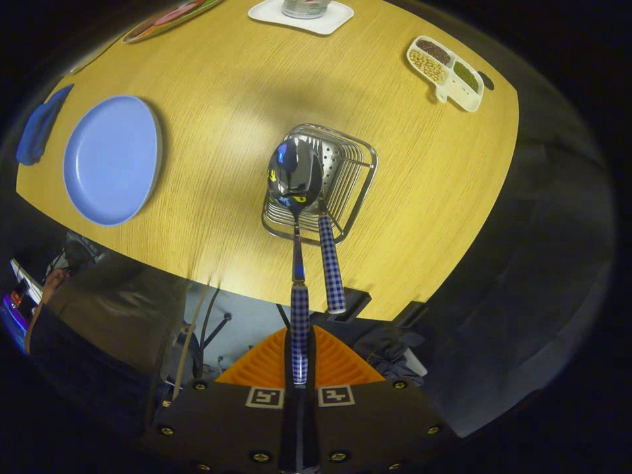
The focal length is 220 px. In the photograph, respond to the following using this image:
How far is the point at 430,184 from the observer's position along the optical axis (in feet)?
0.947

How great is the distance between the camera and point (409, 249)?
0.341 meters

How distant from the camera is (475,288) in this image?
58.5 centimetres

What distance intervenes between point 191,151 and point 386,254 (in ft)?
1.076

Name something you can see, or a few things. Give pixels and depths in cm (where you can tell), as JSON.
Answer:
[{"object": "light wooden table", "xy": [231, 99], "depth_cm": 19.1}, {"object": "fork", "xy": [330, 263], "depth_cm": 17.0}, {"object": "wire cutlery holder", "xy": [336, 181]}, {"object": "spoon", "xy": [295, 178]}, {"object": "folded blue cloth", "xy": [40, 125]}, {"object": "blue plate", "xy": [112, 158]}]

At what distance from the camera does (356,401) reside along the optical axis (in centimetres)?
5.4

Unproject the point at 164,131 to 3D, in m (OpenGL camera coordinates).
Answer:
(-0.184, 0.154, -0.189)

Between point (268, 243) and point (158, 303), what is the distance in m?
0.314

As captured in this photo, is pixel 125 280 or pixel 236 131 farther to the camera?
pixel 125 280

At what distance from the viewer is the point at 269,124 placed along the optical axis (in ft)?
0.712

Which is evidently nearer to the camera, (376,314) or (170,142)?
(170,142)

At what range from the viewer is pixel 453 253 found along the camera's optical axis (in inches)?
14.53

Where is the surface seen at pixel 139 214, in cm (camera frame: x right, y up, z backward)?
(-24.4, 4.0, -22.7)

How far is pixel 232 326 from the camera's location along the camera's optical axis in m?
1.275

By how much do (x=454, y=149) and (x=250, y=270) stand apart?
386 millimetres

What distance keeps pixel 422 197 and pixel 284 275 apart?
0.826 ft

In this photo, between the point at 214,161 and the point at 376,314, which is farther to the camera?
the point at 376,314

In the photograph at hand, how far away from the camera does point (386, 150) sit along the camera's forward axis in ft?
0.837
